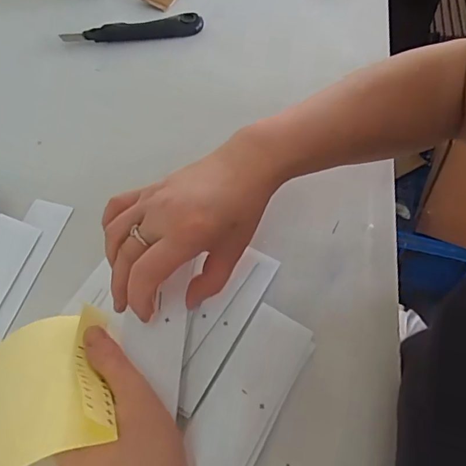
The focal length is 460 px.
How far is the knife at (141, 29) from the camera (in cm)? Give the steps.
Edges: (63, 41), (203, 22)
Real size across the line of sight ≈ 18.6 cm
Apparent size = √((203 - 63)² + (41 - 22)²) = 141 px
Distance = focal length · real size / apparent size = 460 · 18.6 / 141 = 60.7 cm
